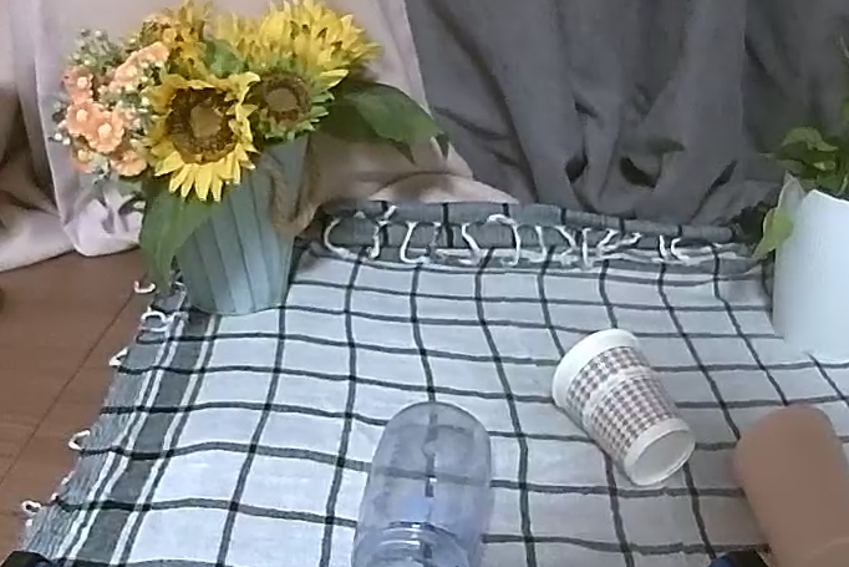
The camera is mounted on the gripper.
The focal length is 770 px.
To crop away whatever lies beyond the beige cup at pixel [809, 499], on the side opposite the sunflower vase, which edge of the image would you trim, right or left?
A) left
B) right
B
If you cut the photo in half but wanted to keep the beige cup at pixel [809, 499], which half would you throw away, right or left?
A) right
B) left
B
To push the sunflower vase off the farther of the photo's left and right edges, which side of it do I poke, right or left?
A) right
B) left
B
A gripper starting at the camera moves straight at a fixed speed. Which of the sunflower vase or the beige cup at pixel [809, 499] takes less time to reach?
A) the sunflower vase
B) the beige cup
B
